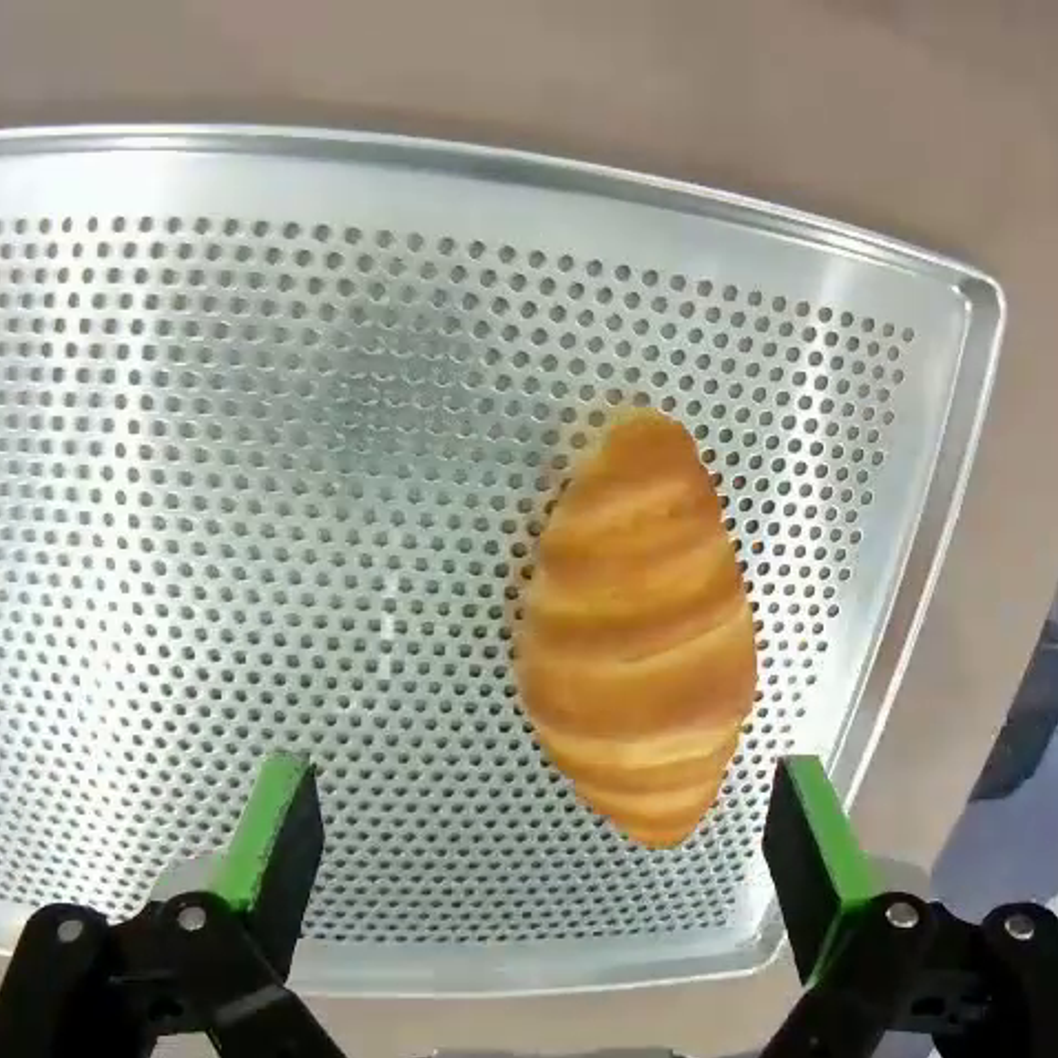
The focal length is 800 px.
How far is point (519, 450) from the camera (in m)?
0.225
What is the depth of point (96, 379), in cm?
19.5
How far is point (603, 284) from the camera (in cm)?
21.1
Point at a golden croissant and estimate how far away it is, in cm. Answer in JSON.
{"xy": [636, 640], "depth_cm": 20.7}
